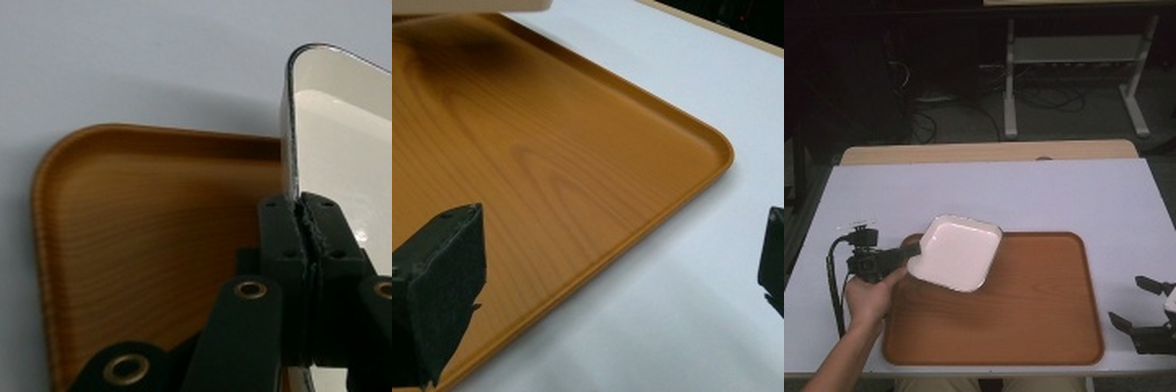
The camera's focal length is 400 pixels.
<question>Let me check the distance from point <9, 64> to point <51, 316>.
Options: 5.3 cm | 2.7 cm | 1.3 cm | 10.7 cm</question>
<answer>10.7 cm</answer>
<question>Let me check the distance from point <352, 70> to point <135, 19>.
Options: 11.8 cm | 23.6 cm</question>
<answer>11.8 cm</answer>
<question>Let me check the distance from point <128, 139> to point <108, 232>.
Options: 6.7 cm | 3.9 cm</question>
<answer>3.9 cm</answer>
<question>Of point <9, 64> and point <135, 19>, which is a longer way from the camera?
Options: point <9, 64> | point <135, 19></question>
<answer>point <135, 19></answer>
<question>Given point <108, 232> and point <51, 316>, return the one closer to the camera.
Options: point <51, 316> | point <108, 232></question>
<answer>point <51, 316></answer>
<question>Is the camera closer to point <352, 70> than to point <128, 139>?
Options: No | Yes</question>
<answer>No</answer>
